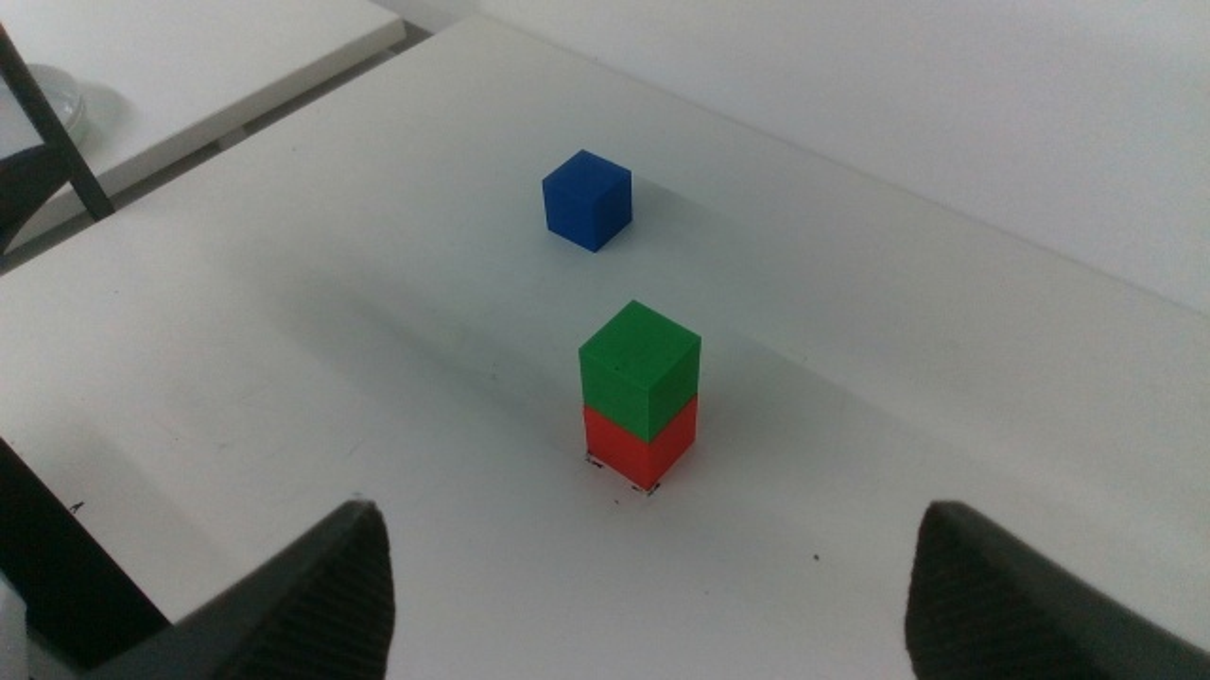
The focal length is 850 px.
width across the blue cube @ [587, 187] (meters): 0.076
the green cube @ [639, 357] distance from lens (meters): 0.464
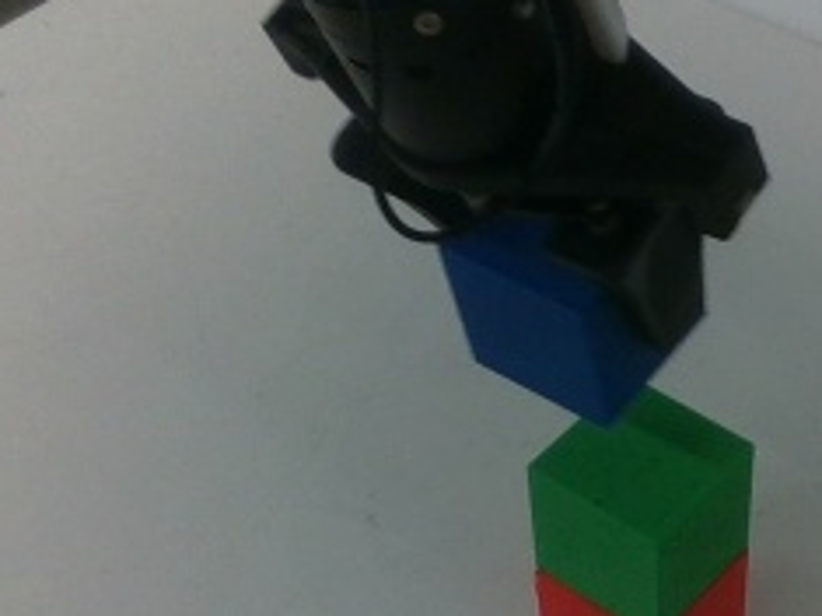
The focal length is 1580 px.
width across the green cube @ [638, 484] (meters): 0.070
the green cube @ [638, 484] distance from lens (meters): 0.465
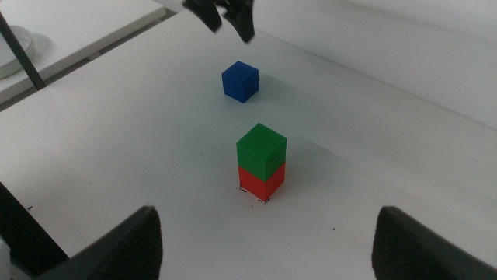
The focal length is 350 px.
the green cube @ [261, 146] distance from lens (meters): 0.465
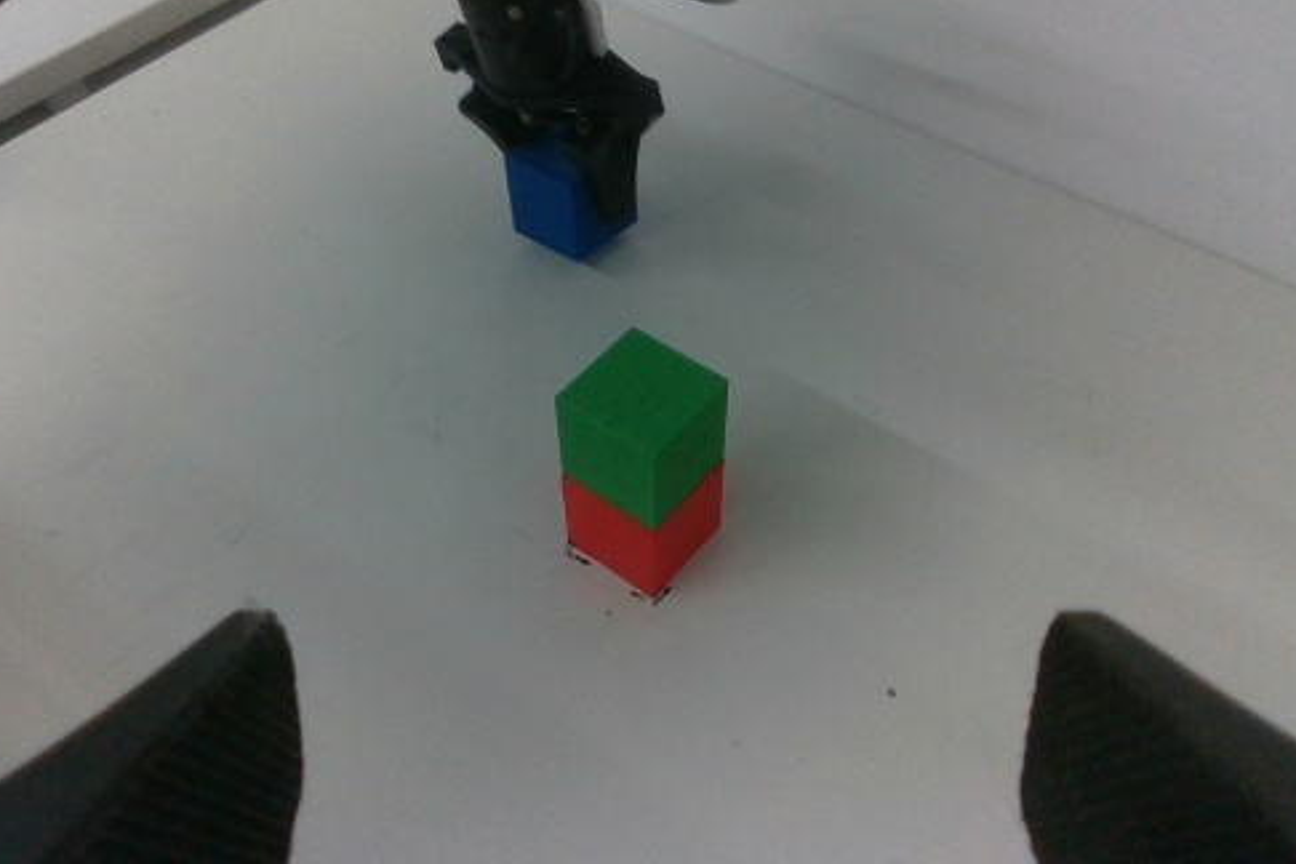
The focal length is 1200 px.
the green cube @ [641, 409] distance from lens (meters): 0.463
